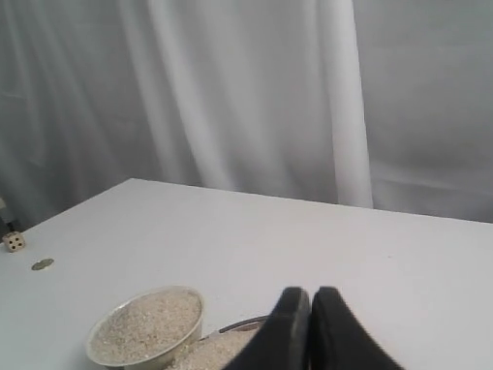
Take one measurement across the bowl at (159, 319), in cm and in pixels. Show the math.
Actual size ≈ 12.5 cm
Edge pixels: (105, 368), (193, 290)
Apparent size = √((193 - 105)² + (368 - 290)²) = 118 px
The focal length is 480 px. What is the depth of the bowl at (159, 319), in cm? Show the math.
Depth = focal length × actual size / apparent size = 480 × 12.5 / 118 = 50.8 cm
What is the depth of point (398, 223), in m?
0.717
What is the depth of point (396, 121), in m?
0.813
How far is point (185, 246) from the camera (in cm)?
77.8
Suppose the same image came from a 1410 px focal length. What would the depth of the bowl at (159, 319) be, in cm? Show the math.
Depth = focal length × actual size / apparent size = 1410 × 12.5 / 118 = 149.4 cm
